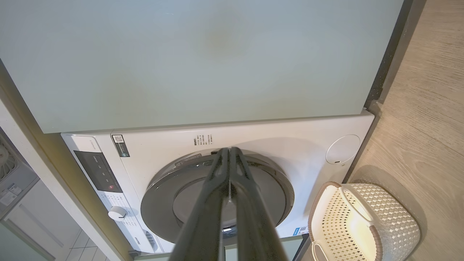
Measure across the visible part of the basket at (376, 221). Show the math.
Real size ≈ 29.3 cm
Endpoints: (308, 221), (415, 221)
Size in the image = 415 - 308 = 107 px
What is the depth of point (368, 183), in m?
0.523
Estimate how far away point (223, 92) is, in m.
0.371
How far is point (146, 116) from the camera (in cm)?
37.3
